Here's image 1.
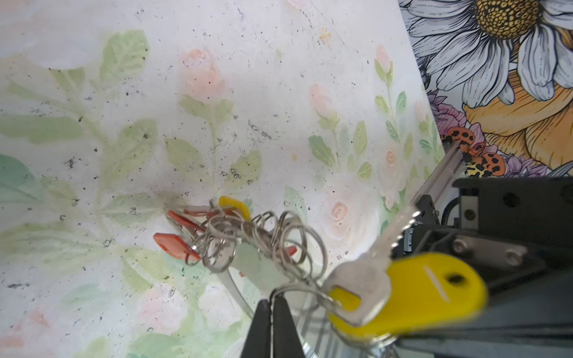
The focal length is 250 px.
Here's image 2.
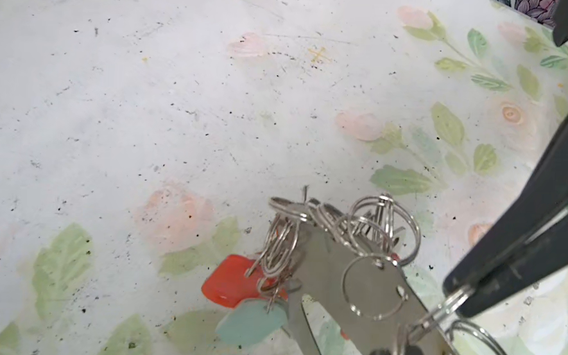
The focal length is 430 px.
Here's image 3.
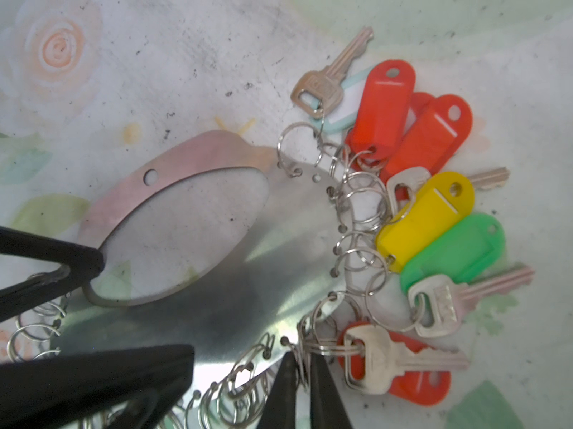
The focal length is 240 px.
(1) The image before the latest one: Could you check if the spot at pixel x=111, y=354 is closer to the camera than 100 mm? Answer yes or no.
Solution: No
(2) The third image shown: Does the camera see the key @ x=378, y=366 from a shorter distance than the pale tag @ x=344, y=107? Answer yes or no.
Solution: Yes
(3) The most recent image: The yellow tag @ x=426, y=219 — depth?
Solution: The distance between the lens and the yellow tag @ x=426, y=219 is 100 mm.
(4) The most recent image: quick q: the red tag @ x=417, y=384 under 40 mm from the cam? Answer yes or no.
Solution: No
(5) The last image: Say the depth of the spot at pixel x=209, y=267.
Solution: The spot at pixel x=209, y=267 appears at a camera distance of 126 mm.
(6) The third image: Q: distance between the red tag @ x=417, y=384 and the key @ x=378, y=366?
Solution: The key @ x=378, y=366 lies at a distance from the red tag @ x=417, y=384 of about 17 mm.
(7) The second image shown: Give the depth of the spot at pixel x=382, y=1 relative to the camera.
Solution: The scene depth at the spot at pixel x=382, y=1 is 490 mm.
